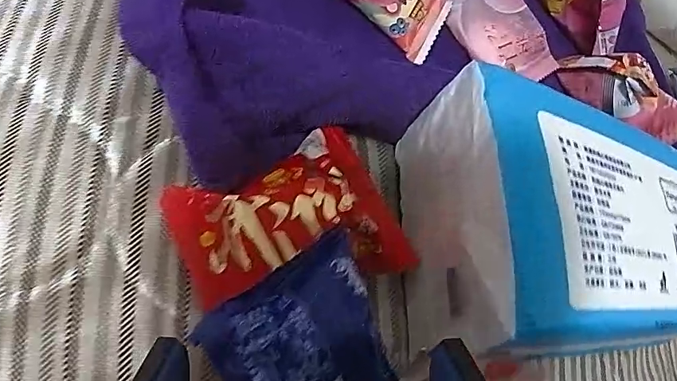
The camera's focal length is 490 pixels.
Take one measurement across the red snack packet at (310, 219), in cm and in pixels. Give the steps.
Actual size ≈ 6.4 cm
Endpoints: (187, 267), (378, 193)
Size in the image = sqrt((378 - 187)^2 + (267 - 193)^2) = 205 px
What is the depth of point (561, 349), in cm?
14.3
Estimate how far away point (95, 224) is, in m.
0.14
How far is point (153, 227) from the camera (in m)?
0.14
